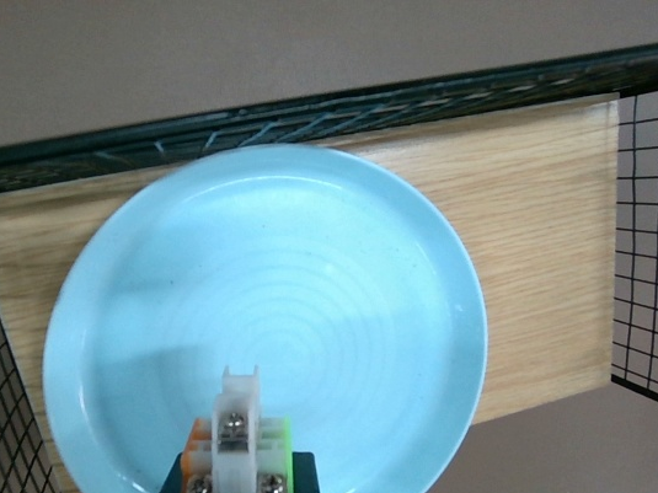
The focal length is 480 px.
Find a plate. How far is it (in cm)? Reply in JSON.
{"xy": [294, 261], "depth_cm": 20.4}
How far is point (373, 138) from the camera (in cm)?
20.3
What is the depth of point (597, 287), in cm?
24.8
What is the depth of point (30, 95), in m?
0.310
